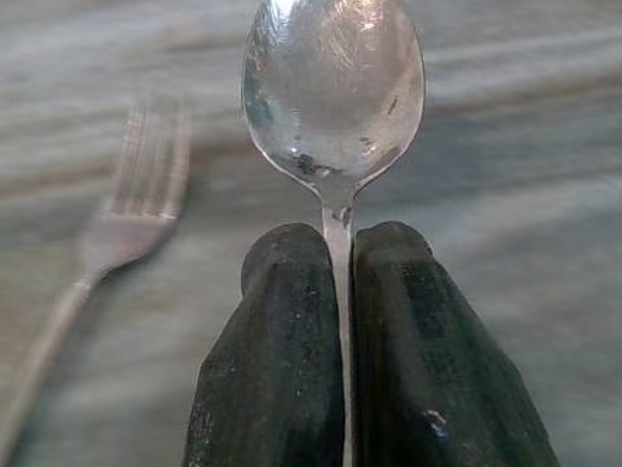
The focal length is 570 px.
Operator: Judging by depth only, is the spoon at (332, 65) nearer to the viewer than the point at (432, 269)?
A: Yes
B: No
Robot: B
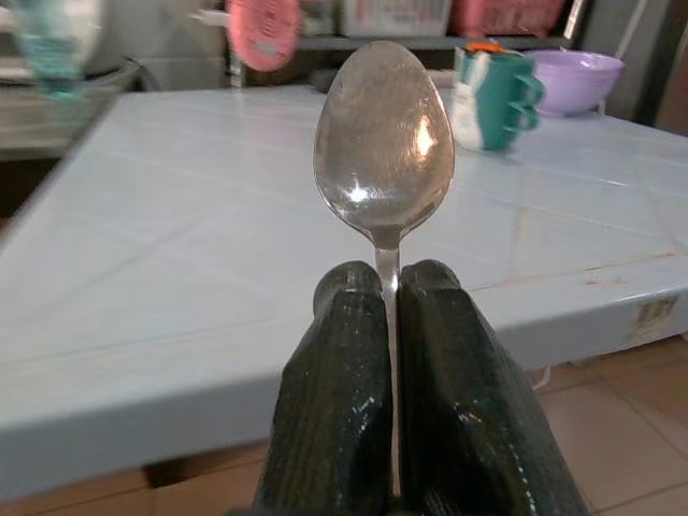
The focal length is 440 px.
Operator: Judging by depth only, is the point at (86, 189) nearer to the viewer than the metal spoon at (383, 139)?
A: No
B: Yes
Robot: A
